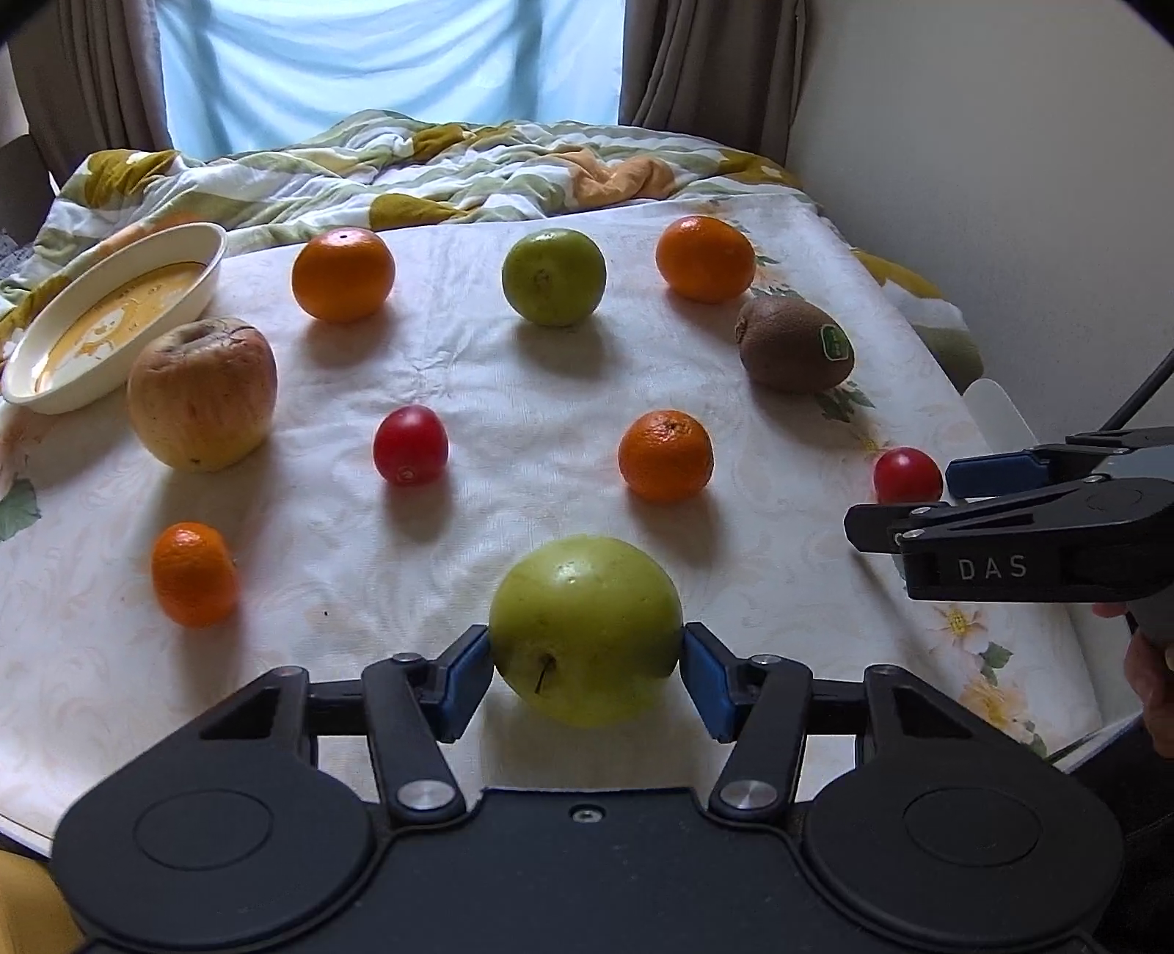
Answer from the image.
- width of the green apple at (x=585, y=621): 1.9 inches
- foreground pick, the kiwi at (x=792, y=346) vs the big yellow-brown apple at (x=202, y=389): the big yellow-brown apple
